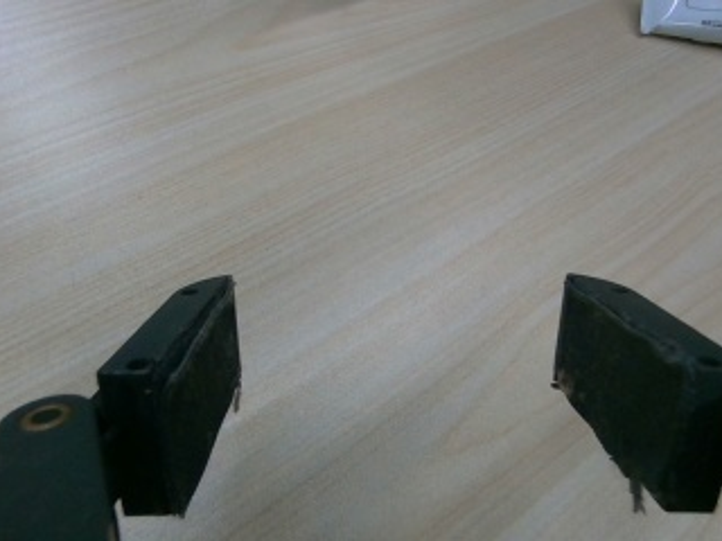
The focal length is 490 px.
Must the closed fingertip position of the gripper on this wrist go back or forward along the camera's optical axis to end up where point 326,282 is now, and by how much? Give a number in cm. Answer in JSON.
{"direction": "forward", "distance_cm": 3.5}

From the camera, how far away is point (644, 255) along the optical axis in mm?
167

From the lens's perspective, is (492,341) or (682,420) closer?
(682,420)

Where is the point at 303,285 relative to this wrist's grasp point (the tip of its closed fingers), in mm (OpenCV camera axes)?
(-27, -3, 34)

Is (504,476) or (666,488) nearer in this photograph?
(666,488)

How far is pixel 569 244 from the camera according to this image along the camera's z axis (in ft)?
0.547

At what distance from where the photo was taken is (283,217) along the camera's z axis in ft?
0.528

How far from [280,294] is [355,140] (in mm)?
71

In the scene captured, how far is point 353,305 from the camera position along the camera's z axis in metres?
0.145

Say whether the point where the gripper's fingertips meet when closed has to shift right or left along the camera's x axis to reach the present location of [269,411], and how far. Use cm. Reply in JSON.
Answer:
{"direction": "left", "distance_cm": 3.3}

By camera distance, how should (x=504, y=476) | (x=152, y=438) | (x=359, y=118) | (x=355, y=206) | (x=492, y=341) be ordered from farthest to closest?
1. (x=359, y=118)
2. (x=355, y=206)
3. (x=492, y=341)
4. (x=504, y=476)
5. (x=152, y=438)

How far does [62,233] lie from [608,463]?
169 millimetres

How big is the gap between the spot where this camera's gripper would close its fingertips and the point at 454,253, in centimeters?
5.2

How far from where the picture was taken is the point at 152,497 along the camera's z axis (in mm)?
67

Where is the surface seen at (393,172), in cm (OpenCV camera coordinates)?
(1.2, -3.5, 17.7)

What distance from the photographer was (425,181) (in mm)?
176

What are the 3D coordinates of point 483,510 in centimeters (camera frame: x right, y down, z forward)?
(3.0, 5.8, 11.8)

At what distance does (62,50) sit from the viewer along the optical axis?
0.197 m

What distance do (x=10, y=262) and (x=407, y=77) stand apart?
161 mm

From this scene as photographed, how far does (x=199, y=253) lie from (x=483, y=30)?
0.582 feet

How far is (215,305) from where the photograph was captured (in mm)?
87

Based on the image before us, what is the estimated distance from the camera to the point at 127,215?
155 mm

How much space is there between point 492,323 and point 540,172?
71 millimetres

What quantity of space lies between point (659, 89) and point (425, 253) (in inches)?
6.09

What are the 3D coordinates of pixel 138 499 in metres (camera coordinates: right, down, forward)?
(-0.031, 0.032, 0.068)

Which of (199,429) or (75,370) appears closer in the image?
(199,429)

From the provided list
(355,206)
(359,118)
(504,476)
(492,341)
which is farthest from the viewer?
(359,118)
